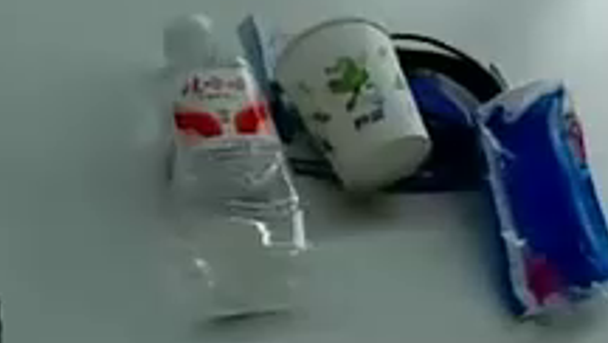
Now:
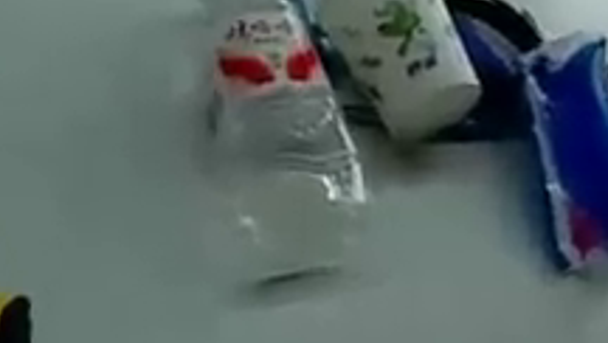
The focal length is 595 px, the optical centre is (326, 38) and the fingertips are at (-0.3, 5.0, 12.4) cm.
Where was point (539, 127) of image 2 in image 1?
[493, 177]
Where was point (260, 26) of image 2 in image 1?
[213, 83]
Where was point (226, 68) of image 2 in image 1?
[180, 122]
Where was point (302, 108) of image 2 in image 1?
[250, 159]
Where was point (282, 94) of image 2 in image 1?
[232, 146]
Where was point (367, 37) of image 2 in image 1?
[318, 93]
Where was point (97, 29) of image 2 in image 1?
[70, 81]
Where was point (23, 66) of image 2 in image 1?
[2, 113]
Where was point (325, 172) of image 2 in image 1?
[266, 220]
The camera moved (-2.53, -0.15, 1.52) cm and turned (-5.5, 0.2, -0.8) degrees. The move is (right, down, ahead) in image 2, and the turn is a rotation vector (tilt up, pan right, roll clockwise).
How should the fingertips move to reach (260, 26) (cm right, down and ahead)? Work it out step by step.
Match in image 1: (213, 83)
Lens distortion: small
Without the rotation = (213, 83) rotated by (5.5, -0.2, 0.8) degrees = (211, 24)
Parallax in x = 211 - 260 = -49 px
Pixels from centre = 211 - 326 = -115 px
Depth = (focal length * move right - pixels from centre * move ahead) / parallax = (595 * (-2.53) - (-115) * 1.52) / (-49) = (-1505.35 - (-174.8)) / (-49) = -1330.55 / (-49) = 27.2 cm
Right of the camera = (x - centre x) * depth / focal length = (260 - 326) * 27.2 / 595 = -3.0 cm
Down from the camera = (y - centre y) * depth / focal length = (26 - 38) * 27.2 / 595 = -0.5 cm
Offset = (right, down, depth) - fingertips = (-3.0, -0.5, 27.2) - (-0.3, 5.0, 12.4) = (-2.7, -5.5, 14.8) cm
Would the fingertips close on that exact spot? no
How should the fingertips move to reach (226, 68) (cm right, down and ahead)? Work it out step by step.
Match in image 1: (180, 122)
Lens distortion: small
Without the rotation = (180, 122) rotated by (5.5, -0.2, 0.8) degrees = (178, 62)
Parallax in x = 178 - 226 = -48 px
Pixels from centre = 178 - 326 = -148 px
Depth = (focal length * move right - pixels from centre * move ahead) / parallax = (595 * (-2.53) - (-148) * 1.52) / (-48) = (-1505.35 - (-224.96)) / (-48) = -1280.39 / (-48) = 26.7 cm
Right of the camera = (x - centre x) * depth / focal length = (226 - 326) * 26.7 / 595 = -4.5 cm
Down from the camera = (y - centre y) * depth / focal length = (68 - 38) * 26.7 / 595 = 1.3 cm
Offset = (right, down, depth) - fingertips = (-4.5, 1.3, 26.7) - (-0.3, 5.0, 12.4) = (-4.2, -3.7, 14.3) cm
Would the fingertips close on that exact spot? no
